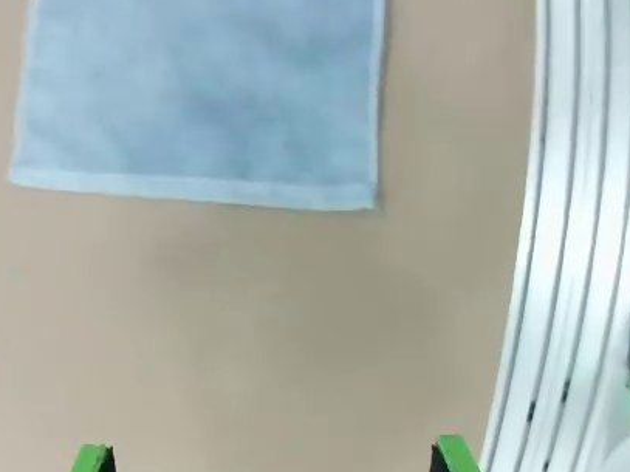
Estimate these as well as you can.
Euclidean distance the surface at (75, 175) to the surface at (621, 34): 519 mm
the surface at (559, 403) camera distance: 499 mm
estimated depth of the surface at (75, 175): 461 mm
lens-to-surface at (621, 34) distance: 457 mm
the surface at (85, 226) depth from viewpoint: 463 mm
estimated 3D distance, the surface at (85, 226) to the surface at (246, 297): 162 mm
